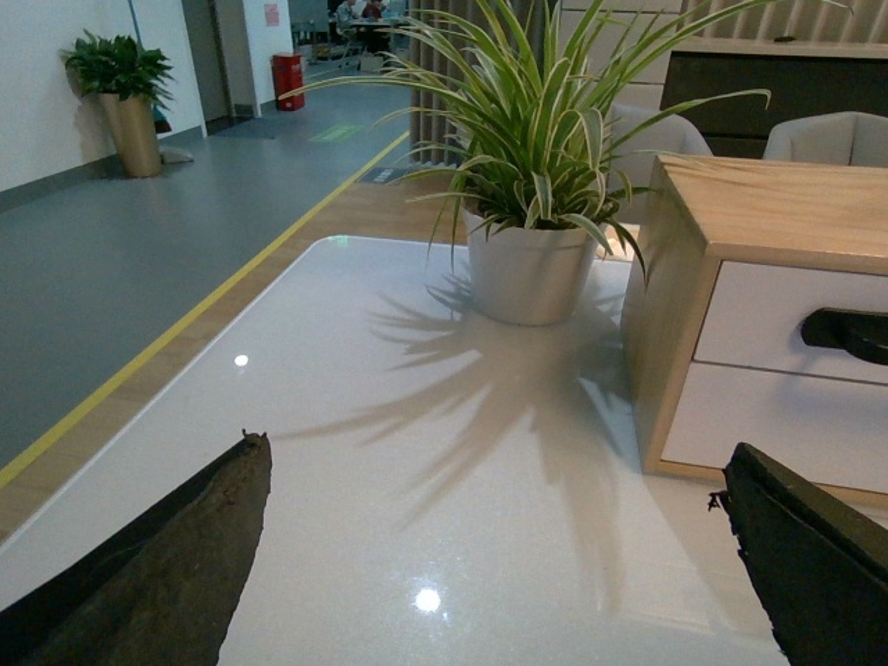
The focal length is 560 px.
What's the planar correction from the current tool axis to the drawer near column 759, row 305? 204 millimetres to the right, then 95 millimetres down
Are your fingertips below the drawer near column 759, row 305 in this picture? yes
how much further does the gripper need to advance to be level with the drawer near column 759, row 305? 255 millimetres
